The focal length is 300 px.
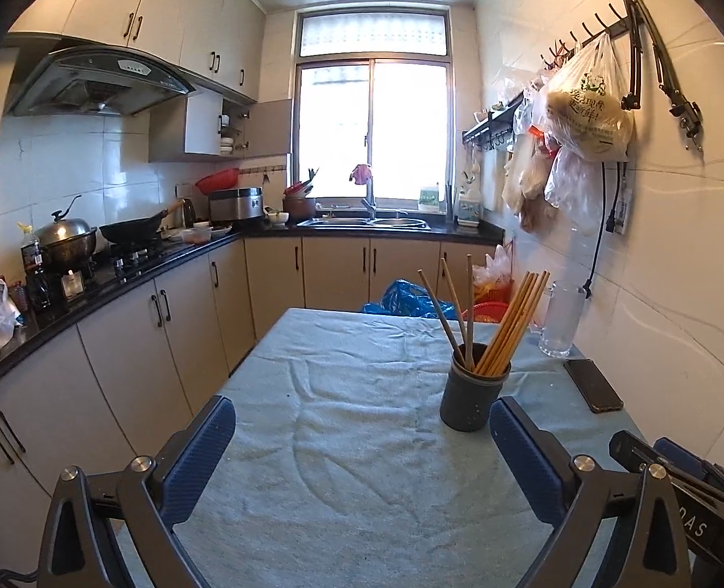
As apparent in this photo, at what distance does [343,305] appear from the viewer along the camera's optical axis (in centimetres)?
168.8

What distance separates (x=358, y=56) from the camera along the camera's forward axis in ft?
5.64

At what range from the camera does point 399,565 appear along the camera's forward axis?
19.3cm

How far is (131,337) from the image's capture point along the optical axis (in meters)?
0.80

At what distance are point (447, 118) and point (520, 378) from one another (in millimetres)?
1962

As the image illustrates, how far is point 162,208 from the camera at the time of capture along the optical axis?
1507 mm

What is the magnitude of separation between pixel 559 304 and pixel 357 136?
74.23 inches

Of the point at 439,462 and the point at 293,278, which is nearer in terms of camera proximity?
the point at 439,462

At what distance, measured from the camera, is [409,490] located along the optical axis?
28.3 cm

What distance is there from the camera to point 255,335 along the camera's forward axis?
1.84m

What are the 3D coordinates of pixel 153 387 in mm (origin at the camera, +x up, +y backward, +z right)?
(-342, -911, -795)

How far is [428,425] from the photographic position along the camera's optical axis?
382 millimetres

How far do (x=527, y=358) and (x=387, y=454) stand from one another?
14.87 inches

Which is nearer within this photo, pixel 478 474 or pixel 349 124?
pixel 478 474

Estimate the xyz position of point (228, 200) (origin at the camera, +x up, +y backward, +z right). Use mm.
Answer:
(533, -1525, -747)

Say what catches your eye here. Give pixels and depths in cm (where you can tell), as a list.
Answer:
- glass mug (560,320)
- wall (677,204)
- black phone (593,385): 42.4 cm
- dark grey utensil cup (472,399): 34.7 cm
- black counter (120,279): 80.4 cm

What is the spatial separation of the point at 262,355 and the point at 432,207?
175.7cm
